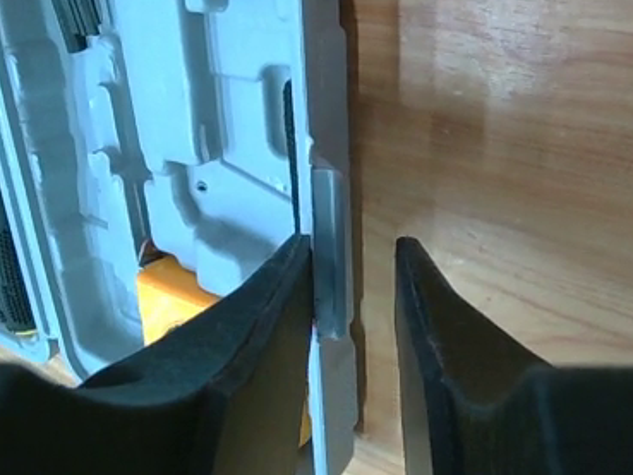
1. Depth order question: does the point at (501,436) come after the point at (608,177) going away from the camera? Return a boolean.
False
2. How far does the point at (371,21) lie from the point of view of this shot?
15.0 cm.
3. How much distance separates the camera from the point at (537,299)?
15.5 cm.
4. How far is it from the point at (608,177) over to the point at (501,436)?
10.4 cm.
